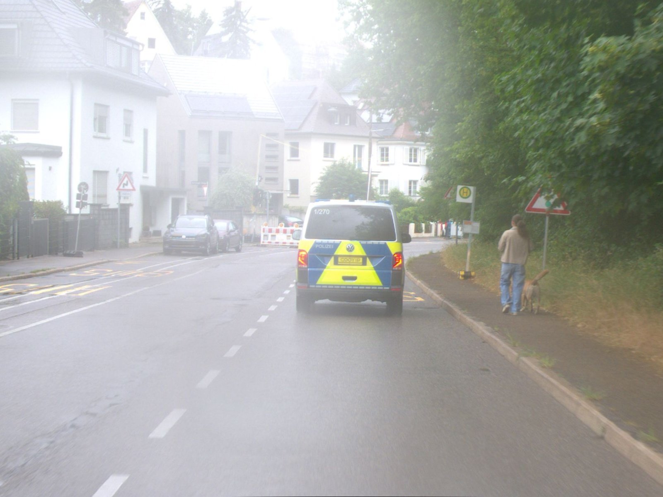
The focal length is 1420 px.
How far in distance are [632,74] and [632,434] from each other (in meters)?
3.89

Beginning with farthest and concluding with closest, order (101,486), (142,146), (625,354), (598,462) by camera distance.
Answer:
(142,146) → (625,354) → (598,462) → (101,486)

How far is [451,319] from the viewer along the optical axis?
926 inches

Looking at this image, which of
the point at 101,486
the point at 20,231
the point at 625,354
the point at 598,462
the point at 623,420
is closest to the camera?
the point at 101,486

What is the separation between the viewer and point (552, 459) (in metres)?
9.54

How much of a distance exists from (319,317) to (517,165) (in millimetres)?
13646

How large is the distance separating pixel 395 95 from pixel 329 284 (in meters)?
38.6

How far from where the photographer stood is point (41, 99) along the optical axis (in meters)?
60.6

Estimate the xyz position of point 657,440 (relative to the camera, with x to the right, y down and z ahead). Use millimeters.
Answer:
(2166, 1271, 9419)

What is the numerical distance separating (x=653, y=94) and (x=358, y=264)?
11.0m

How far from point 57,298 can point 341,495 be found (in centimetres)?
1957

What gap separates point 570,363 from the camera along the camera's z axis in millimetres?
14781

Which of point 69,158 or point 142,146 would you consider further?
point 142,146

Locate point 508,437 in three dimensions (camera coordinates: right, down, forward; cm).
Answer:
(129, 137, 1038)

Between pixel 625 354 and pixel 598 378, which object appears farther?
pixel 625 354

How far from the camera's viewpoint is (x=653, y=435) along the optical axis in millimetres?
9854

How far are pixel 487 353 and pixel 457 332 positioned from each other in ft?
9.90

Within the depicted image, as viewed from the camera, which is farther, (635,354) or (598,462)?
(635,354)

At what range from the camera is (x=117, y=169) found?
64027 mm

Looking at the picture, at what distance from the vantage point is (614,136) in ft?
44.0

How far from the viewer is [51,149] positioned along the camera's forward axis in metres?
59.6

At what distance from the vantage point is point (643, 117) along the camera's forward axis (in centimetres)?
1358

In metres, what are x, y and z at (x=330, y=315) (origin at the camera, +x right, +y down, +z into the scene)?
(-0.02, 1.11, 23.60)
